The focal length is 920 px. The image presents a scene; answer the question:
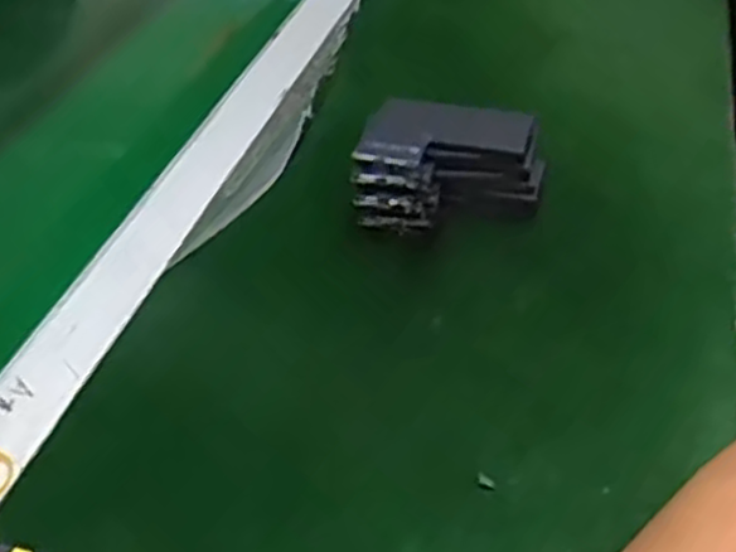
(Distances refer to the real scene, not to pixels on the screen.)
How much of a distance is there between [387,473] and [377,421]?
0.03 metres

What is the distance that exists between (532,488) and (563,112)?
0.31m

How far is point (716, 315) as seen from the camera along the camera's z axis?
431 mm

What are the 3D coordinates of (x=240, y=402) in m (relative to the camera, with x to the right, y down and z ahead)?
(-0.056, 0.056, 0.404)

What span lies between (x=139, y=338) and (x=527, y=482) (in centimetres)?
19.9

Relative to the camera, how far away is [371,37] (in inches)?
27.31

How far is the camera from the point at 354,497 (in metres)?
0.37

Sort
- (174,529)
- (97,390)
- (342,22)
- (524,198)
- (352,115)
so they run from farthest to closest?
(342,22) → (352,115) → (524,198) → (97,390) → (174,529)

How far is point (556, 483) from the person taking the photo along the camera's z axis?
0.37 m

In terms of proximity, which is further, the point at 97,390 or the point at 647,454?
the point at 97,390

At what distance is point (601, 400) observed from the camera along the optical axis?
0.40 meters

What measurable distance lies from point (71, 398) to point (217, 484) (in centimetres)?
8.9

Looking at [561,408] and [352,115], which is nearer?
[561,408]

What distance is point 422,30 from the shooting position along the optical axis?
675 millimetres

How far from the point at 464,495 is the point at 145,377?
0.16m

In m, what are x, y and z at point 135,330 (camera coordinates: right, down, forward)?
(-0.115, 0.027, 0.452)

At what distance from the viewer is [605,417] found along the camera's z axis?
394 mm

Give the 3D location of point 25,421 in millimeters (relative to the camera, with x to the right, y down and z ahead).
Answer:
(-152, 65, 407)

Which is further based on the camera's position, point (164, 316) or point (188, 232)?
point (188, 232)

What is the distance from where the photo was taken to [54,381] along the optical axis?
42.4 centimetres

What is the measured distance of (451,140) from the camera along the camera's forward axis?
491 millimetres

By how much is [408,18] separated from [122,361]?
37.5cm

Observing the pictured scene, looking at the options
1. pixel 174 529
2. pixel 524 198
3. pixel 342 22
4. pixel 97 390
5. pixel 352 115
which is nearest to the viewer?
pixel 174 529
